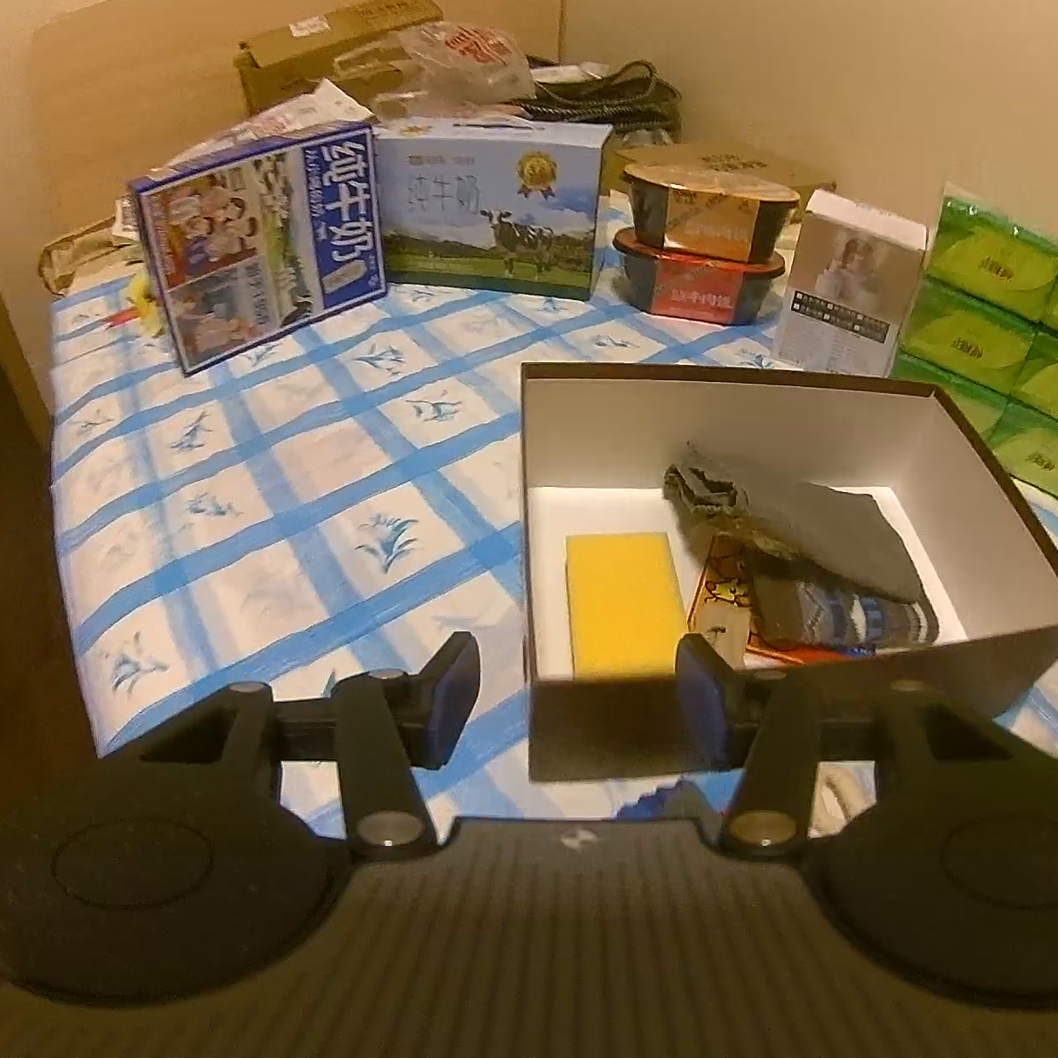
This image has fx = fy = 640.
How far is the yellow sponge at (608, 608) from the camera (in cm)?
39.5
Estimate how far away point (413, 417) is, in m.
0.57
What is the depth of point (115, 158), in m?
0.90
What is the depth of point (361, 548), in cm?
45.1
